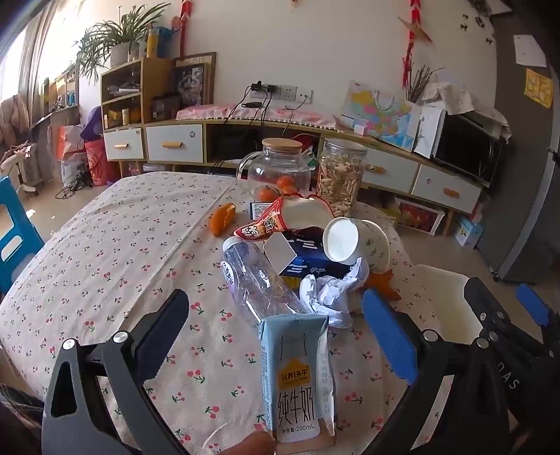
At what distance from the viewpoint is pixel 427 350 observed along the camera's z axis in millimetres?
55

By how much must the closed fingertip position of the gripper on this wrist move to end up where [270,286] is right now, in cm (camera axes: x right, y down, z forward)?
(-0.5, 2.5, 9.9)

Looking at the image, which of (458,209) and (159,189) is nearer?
(159,189)

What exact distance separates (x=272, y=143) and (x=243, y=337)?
34.6cm

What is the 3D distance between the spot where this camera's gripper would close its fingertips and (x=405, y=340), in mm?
84

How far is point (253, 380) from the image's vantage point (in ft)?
0.567

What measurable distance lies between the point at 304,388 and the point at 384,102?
1.217 meters

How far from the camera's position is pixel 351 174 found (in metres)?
0.372

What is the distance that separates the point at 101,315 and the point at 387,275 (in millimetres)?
399

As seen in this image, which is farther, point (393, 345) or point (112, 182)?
point (112, 182)

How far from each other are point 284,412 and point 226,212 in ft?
1.071

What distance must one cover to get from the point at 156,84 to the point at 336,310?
1.341 m

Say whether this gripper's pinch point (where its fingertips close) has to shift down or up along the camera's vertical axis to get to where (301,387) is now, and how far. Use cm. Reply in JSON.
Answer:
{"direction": "down", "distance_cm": 8.2}

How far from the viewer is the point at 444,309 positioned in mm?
422

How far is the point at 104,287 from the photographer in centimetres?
22.7

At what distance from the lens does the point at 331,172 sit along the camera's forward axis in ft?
1.263

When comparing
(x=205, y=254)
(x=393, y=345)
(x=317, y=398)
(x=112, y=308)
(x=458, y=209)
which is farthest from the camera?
(x=458, y=209)

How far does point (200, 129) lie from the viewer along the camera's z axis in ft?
2.947

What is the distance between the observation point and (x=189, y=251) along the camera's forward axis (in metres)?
0.309

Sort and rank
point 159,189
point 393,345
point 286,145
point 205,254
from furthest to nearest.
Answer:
1. point 159,189
2. point 286,145
3. point 205,254
4. point 393,345

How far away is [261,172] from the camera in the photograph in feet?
1.388

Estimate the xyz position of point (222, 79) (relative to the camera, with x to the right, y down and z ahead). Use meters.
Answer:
(-0.310, -0.871, 0.990)

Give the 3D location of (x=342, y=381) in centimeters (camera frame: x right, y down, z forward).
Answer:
(6.8, 15.3, 17.4)

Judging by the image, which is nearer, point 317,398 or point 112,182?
point 317,398

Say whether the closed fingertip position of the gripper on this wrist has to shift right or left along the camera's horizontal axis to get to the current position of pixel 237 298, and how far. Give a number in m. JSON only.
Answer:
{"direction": "left", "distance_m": 0.041}

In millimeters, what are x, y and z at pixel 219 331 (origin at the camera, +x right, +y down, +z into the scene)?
(-63, 111, 216)

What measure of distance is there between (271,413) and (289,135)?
1.004 metres
